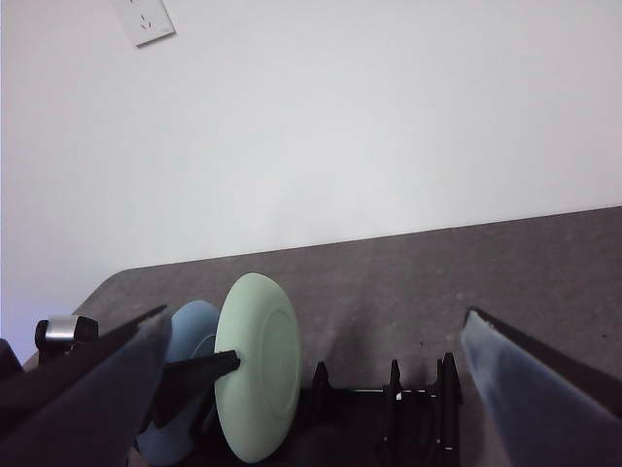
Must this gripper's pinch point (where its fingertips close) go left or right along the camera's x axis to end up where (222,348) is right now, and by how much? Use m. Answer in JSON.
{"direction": "left", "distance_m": 0.088}

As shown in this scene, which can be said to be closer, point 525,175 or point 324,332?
point 324,332

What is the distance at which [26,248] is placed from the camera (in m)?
1.128

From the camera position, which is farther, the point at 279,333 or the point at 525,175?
the point at 525,175

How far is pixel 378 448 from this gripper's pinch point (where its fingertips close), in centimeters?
43.4

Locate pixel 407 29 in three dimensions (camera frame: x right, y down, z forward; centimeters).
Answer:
(13.7, -31.2, 67.8)

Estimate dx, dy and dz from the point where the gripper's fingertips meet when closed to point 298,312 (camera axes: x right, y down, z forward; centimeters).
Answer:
(-3.5, 11.6, 63.8)

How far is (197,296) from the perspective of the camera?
913 millimetres

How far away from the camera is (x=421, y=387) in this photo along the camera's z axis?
575 mm

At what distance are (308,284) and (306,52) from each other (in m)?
0.412

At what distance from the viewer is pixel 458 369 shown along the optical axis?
0.582 m

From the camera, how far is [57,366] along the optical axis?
0.295 feet

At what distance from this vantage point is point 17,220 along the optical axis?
1.078 meters

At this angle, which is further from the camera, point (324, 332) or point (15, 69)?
point (15, 69)

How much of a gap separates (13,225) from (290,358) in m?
0.952

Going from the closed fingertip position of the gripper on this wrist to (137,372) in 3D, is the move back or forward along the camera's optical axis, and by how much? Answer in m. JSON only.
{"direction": "back", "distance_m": 0.026}

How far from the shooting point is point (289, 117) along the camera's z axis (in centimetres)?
80.1

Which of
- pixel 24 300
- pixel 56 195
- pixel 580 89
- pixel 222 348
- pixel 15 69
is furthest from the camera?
pixel 24 300

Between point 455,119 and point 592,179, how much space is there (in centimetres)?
25.6

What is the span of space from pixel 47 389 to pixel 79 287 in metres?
1.252

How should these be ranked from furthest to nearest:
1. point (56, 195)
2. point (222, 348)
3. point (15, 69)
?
point (56, 195) > point (15, 69) > point (222, 348)

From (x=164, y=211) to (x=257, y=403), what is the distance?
2.219 feet

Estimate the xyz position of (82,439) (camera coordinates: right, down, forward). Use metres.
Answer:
(-0.047, 0.041, 0.088)

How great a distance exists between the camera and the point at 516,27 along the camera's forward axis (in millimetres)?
645

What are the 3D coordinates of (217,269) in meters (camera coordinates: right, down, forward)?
(-0.228, 0.084, 0.982)

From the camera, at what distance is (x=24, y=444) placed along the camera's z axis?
0.239 ft

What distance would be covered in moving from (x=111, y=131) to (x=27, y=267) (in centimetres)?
53.6
